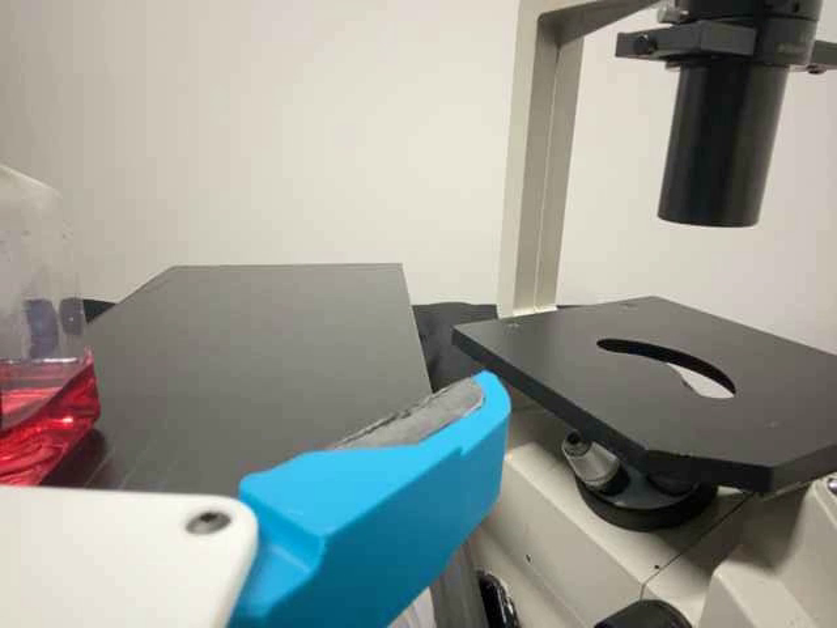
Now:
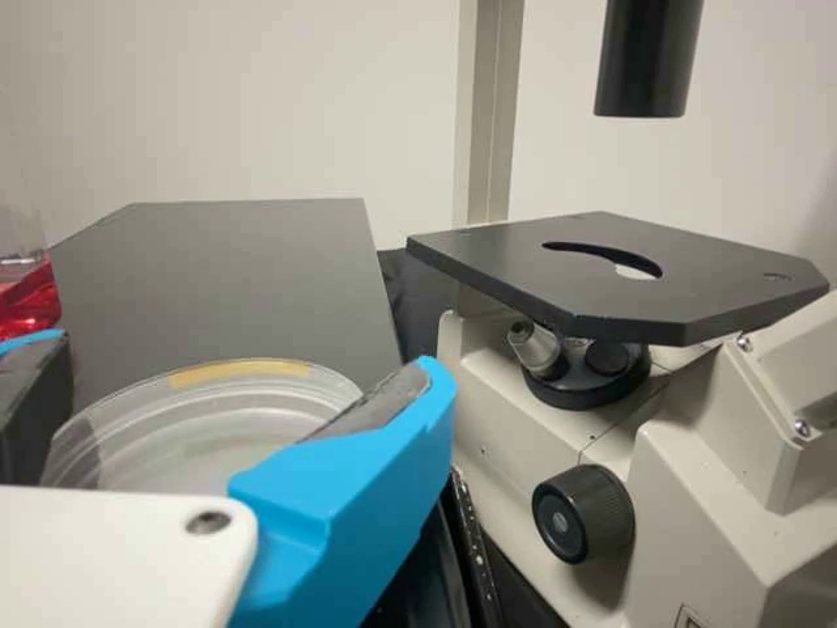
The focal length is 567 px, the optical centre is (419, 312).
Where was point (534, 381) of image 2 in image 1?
[589, 492]
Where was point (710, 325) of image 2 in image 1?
[799, 467]
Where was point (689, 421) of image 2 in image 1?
[771, 565]
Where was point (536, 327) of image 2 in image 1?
[596, 445]
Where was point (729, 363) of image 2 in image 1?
[818, 507]
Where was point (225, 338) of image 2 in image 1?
[264, 446]
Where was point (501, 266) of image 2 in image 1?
[553, 369]
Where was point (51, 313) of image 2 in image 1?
[92, 413]
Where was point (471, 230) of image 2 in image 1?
[519, 320]
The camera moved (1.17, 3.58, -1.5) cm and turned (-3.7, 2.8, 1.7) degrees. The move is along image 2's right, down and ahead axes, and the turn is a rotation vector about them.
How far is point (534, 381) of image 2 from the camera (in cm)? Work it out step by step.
Same point in image 1: (589, 492)
Lens distortion: small
Without the rotation = (589, 492) rotated by (3.7, -2.8, -1.7) degrees = (561, 446)
Parallax in y = 446 - 381 = 65 px
Pixels from centre = 446 - 312 = 134 px
Depth = (focal length · move down - pixels from centre · move ahead) / parallax = (567 · 3.58 - 134 · (-1.5)) / 65 = (2029.86 - (-201)) / 65 = 2230.86 / 65 = 34.3 cm
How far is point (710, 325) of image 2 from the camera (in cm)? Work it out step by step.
Same point in image 1: (799, 467)
Lens distortion: small
Without the rotation = (799, 467) rotated by (3.7, -2.8, -1.7) degrees = (759, 414)
Parallax in y = 414 - 325 = 89 px
Pixels from centre = 414 - 312 = 102 px
Depth = (focal length · move down - pixels from centre · move ahead) / parallax = (567 · 3.58 - 102 · (-1.5)) / 89 = (2029.86 - (-153)) / 89 = 2182.86 / 89 = 24.5 cm
